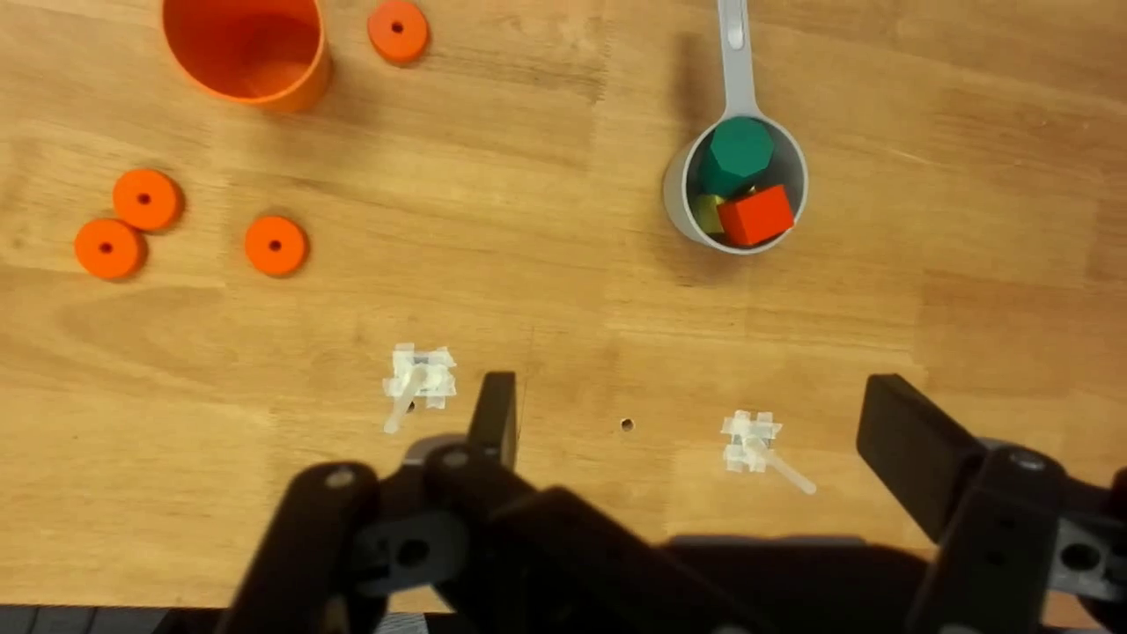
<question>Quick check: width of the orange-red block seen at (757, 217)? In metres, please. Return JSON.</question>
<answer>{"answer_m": 0.030}</answer>
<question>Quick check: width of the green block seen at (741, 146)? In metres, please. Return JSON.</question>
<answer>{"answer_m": 0.038}</answer>
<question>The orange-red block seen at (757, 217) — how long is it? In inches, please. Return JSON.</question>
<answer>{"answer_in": 1.7}</answer>
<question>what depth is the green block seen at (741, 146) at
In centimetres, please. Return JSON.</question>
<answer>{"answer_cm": 39.5}</answer>
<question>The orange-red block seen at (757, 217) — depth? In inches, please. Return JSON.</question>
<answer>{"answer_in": 15.9}</answer>
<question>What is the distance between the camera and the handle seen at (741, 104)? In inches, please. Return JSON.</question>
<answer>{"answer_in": 15.8}</answer>
